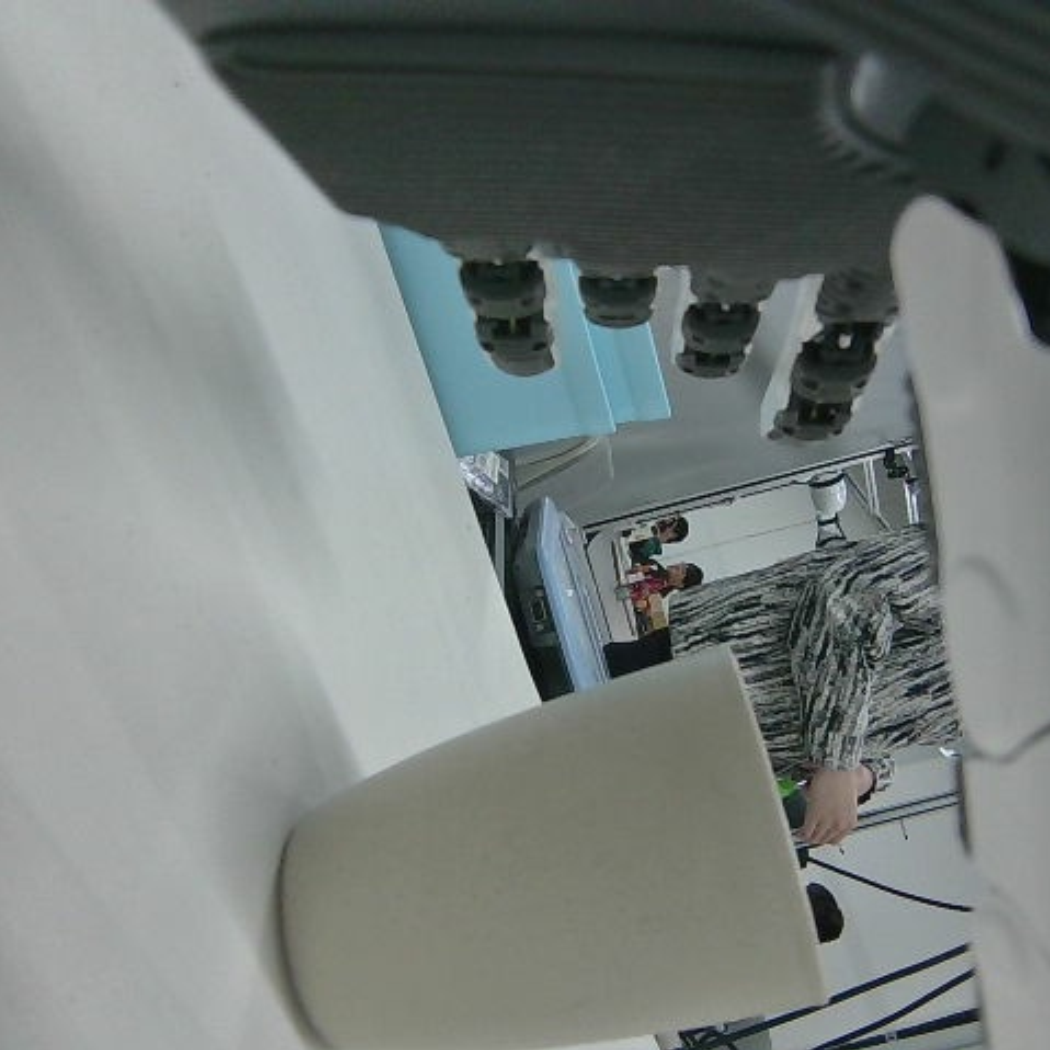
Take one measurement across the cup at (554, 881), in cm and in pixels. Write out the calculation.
Actual size ≈ 9.9 cm
Endpoints: (283, 955), (785, 820)
Apparent size = √((785 - 283)² + (955 - 820)²) = 520 px
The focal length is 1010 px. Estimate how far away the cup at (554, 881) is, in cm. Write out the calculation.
Depth = focal length × actual size / apparent size = 1010 × 9.9 / 520 = 19.2 cm
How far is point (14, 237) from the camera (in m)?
0.167
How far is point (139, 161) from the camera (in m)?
0.224
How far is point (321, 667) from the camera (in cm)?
25.5
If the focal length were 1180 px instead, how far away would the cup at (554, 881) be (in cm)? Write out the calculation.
Depth = focal length × actual size / apparent size = 1180 × 9.9 / 520 = 22.5 cm
